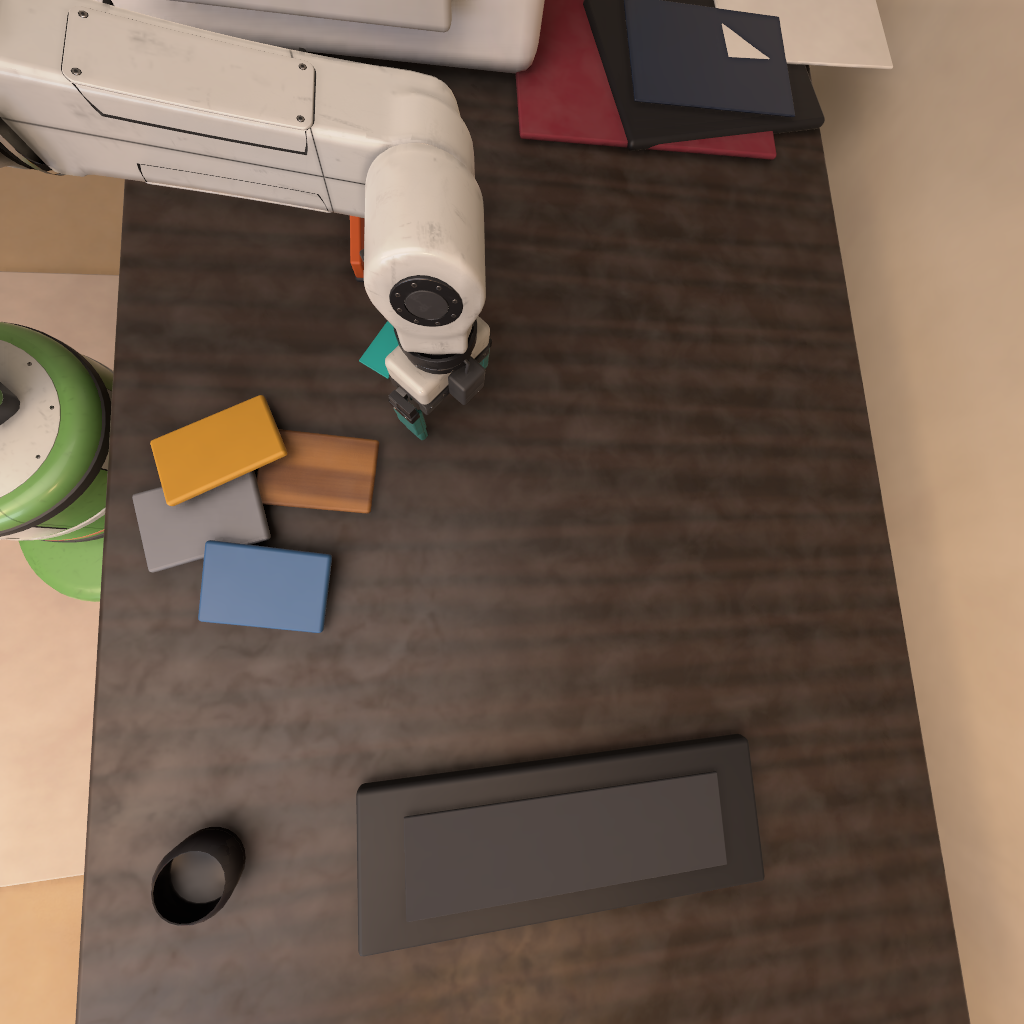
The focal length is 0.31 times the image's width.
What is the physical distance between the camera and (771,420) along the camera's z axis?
1.730 feet

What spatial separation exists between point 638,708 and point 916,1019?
50.9 centimetres

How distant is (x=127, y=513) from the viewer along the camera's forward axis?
414mm

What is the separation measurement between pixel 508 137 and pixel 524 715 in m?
0.78

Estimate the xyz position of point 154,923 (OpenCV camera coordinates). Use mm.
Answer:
(-359, 414, 375)

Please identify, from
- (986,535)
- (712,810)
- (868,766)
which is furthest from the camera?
(986,535)

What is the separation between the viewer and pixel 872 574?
519mm

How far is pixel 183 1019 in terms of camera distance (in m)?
0.37

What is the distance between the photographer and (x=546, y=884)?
1.321 feet

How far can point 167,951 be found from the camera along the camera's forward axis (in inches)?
14.70

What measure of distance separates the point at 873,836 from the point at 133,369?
1071 mm

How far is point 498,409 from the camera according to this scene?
0.48m

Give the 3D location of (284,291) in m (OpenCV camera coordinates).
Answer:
(-0.283, -0.274, 0.464)

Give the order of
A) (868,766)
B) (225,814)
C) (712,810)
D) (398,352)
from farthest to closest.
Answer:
(868,766) > (712,810) > (225,814) > (398,352)

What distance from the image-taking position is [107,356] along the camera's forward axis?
1.12 metres

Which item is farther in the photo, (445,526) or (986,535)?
(986,535)

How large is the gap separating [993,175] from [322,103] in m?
0.99

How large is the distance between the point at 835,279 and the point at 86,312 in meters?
1.89

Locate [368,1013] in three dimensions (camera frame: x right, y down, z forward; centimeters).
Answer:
(-14.9, 52.2, 38.8)

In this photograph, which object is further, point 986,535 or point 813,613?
point 986,535

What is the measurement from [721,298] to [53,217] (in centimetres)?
194.8

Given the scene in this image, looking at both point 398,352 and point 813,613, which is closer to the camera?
point 398,352

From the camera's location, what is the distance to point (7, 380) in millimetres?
648
